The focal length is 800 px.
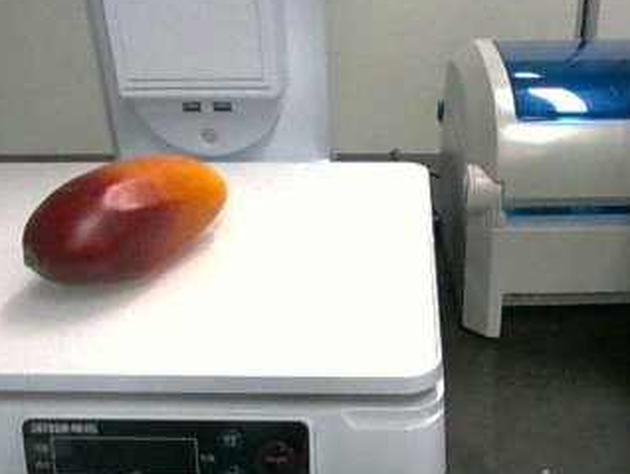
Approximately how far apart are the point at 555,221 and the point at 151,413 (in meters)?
0.274

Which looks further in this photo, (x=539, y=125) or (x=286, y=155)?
(x=286, y=155)

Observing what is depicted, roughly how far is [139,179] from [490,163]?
0.672 ft

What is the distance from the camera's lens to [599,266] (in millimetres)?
505

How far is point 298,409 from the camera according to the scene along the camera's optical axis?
0.357m

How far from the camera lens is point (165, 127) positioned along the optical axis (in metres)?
0.672

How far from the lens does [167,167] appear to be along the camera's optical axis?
44.1 cm

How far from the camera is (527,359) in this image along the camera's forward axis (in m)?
0.501

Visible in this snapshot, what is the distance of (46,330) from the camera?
39.3 cm

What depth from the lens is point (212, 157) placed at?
2.252 ft

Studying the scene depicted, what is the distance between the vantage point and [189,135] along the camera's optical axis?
26.56 inches

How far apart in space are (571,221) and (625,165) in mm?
46

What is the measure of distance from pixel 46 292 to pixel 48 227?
0.042 metres

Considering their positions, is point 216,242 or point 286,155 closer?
point 216,242

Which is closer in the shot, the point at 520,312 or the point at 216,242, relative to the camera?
the point at 216,242

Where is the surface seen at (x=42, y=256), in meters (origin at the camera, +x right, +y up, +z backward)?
(-0.130, -0.011, -0.402)

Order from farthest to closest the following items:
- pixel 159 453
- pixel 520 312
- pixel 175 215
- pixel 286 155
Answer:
pixel 286 155 → pixel 520 312 → pixel 175 215 → pixel 159 453

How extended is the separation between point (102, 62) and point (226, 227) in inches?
9.80

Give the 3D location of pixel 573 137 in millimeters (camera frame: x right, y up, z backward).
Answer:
(155, 59, -476)

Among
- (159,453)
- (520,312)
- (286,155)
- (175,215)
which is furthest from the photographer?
(286,155)

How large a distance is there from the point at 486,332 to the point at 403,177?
0.407 ft

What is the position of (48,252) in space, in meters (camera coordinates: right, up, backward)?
(-0.127, -0.009, -0.402)

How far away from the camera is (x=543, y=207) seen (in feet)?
1.616
